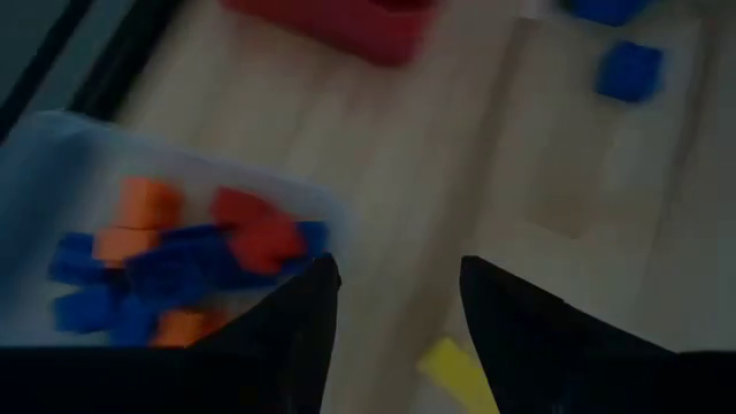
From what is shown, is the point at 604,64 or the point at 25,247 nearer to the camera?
the point at 25,247

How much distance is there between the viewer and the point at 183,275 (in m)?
0.22

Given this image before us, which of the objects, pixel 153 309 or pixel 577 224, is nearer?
pixel 153 309

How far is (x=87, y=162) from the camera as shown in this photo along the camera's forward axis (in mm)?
249

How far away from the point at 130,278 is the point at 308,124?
0.15 meters

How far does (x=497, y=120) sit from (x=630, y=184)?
0.332 ft

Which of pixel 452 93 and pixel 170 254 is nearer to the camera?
pixel 170 254

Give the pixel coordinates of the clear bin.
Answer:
[46, 173]

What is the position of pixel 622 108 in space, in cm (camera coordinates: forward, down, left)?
(26.6, -7.3, -18.2)

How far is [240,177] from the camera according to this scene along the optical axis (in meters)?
0.26

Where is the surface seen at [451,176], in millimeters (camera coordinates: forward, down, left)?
(258, -23, -56)

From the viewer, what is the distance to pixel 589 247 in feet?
0.81

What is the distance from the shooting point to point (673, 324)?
23.6cm

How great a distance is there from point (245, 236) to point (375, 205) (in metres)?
0.09

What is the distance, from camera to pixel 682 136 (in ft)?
0.85

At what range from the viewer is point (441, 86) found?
10.69 inches

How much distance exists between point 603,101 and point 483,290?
0.25m

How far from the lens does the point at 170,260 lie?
219 mm
